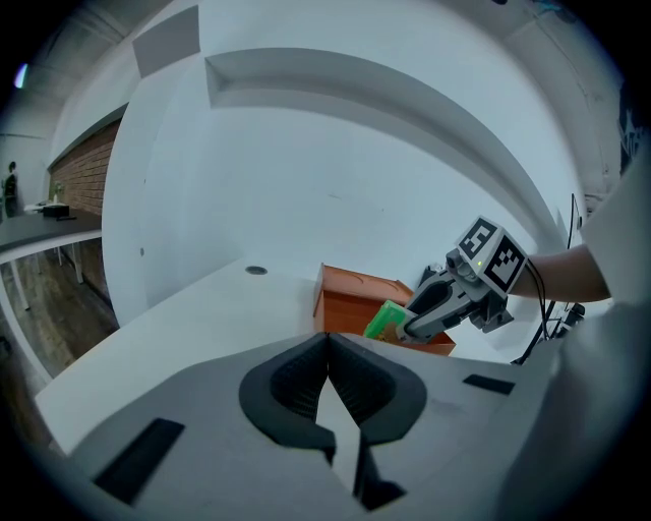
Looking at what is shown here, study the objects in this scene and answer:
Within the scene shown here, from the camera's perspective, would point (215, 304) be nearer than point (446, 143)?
Yes

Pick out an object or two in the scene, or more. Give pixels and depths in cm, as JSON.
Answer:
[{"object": "orange box", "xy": [351, 299], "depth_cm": 31.6}, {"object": "bandage box", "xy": [387, 319], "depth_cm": 21.3}]

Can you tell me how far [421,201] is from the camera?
20.76 inches

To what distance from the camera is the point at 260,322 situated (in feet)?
0.845

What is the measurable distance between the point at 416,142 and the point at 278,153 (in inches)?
21.04

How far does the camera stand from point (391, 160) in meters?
0.487

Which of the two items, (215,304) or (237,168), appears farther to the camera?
(237,168)

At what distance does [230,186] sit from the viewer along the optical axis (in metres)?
0.491

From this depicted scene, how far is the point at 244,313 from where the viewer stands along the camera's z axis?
0.266 m

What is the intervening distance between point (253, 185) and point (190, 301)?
43.5 cm

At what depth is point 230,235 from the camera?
533 millimetres

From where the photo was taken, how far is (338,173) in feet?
1.630

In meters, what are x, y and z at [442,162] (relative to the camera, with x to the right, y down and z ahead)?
(0.493, -0.409, 0.486)

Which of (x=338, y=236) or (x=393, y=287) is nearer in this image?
(x=393, y=287)

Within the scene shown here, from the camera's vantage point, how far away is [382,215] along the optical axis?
1.762 feet

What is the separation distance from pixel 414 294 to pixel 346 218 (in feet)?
1.200

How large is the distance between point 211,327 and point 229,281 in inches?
7.12

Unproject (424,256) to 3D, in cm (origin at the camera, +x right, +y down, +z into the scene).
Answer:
(41.9, -1.2, 58.3)
